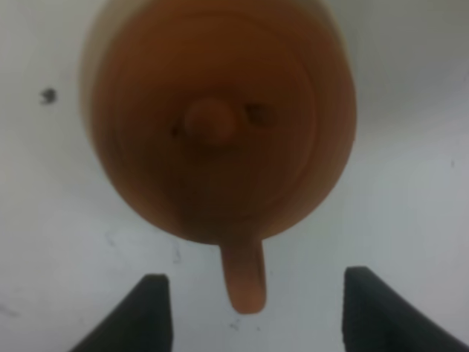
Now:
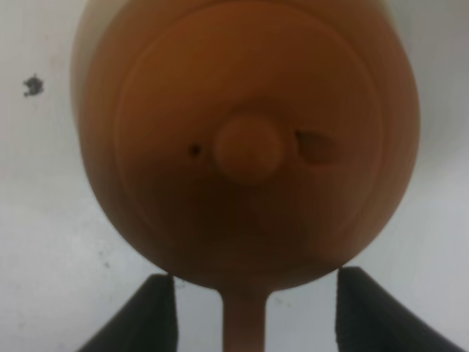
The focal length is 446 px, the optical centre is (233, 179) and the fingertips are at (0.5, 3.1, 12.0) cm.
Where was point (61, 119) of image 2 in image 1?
[72, 122]
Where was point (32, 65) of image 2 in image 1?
[46, 77]
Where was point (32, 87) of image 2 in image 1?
[47, 97]
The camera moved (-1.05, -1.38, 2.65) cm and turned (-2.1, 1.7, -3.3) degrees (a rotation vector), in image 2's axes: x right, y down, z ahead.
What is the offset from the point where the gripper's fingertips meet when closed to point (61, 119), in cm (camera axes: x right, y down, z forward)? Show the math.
Same point in image 1: (72, 122)
Lens distortion: small
Corrected for the turn = (72, 122) rotated by (2.1, -1.7, 3.3) degrees = (60, 95)
Shift in y = 95 - 119 = -24 px
Pixels from centre = 95 - 179 = -84 px
Depth = (focal length * move down - pixels from centre * move ahead) / shift = (446 * (-1.38) - (-84) * 2.65) / (-24) = (-615.48 - (-222.6)) / (-24) = -392.88 / (-24) = 16.4 cm
Right of the camera = (x - centre x) * depth / focal length = (61 - 233) * 16.4 / 446 = -6.3 cm
Down from the camera = (y - centre y) * depth / focal length = (119 - 179) * 16.4 / 446 = -2.2 cm
Offset = (right, down, depth) - fingertips = (-6.3, -2.2, 16.4) - (0.5, 3.1, 12.0) = (-6.8, -5.3, 4.4) cm
Would closing now pinch that exact spot? no
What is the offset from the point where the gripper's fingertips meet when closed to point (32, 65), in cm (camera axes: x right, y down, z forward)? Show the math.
Same point in image 1: (46, 77)
Lens distortion: small
Corrected for the turn = (46, 77) rotated by (2.1, -1.7, 3.3) degrees = (35, 47)
Shift in y = 47 - 65 = -18 px
Pixels from centre = 47 - 179 = -132 px
Depth = (focal length * move down - pixels from centre * move ahead) / shift = (446 * (-1.38) - (-132) * 2.65) / (-18) = (-615.48 - (-349.8)) / (-18) = -265.68 / (-18) = 14.8 cm
Right of the camera = (x - centre x) * depth / focal length = (32 - 233) * 14.8 / 446 = -6.7 cm
Down from the camera = (y - centre y) * depth / focal length = (65 - 179) * 14.8 / 446 = -3.8 cm
Offset = (right, down, depth) - fingertips = (-6.7, -3.8, 14.8) - (0.5, 3.1, 12.0) = (-7.2, -6.9, 2.8) cm
Would closing now pinch that exact spot? no
